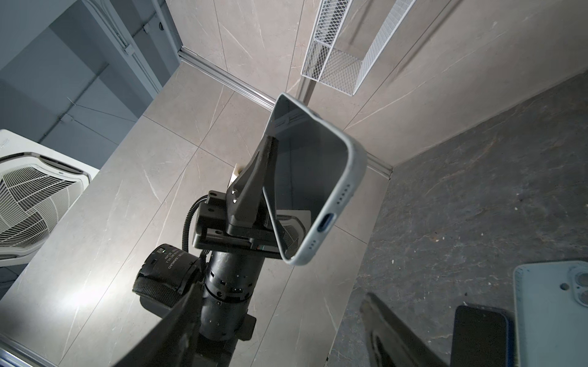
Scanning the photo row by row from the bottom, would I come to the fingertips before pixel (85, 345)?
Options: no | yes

no

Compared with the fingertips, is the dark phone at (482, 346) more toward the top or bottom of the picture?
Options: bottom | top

bottom

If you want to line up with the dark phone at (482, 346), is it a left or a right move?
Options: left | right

right

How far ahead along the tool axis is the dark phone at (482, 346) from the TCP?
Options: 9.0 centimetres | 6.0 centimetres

9.0 centimetres

